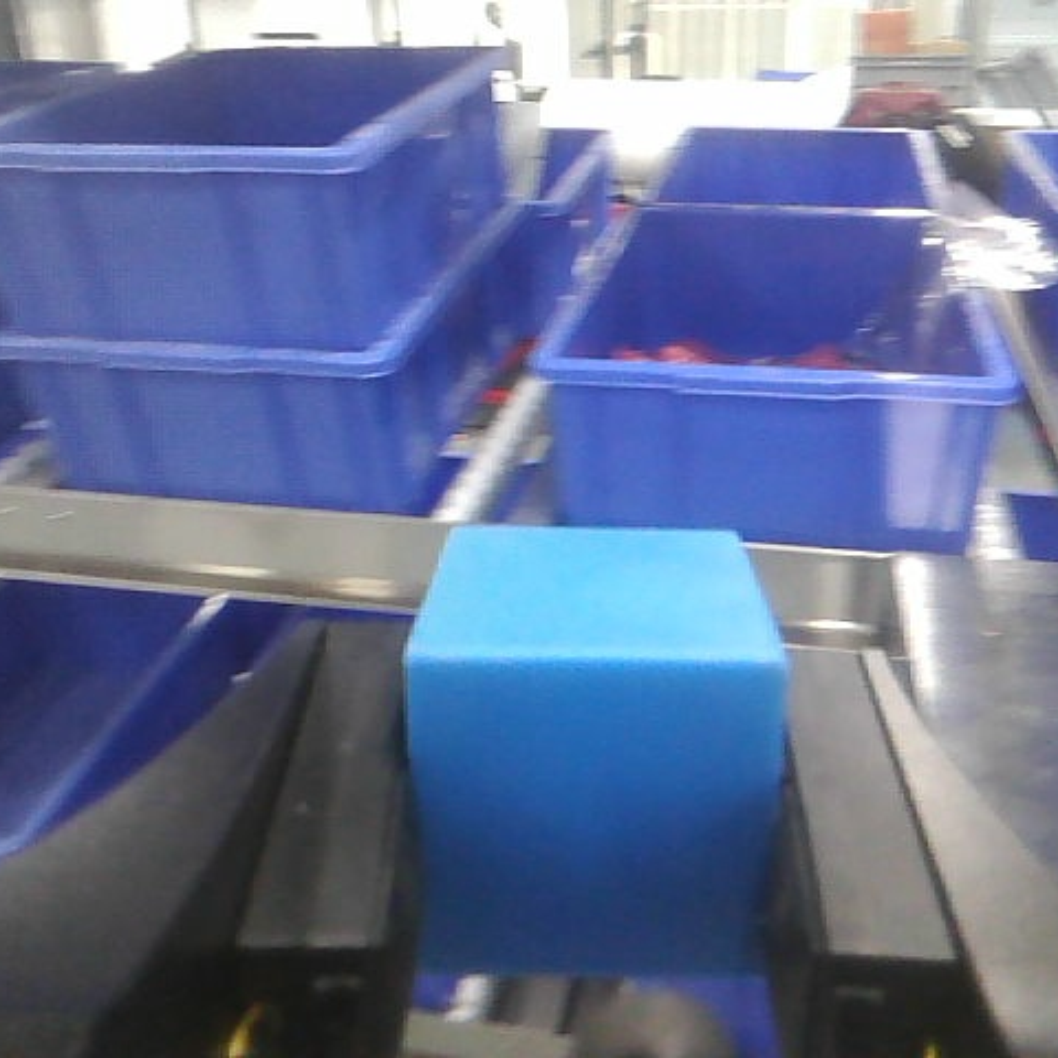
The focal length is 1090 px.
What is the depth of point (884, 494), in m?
0.821
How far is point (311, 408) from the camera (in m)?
0.894
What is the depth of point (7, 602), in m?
1.230
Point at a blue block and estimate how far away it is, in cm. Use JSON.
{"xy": [602, 728], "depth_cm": 9.6}
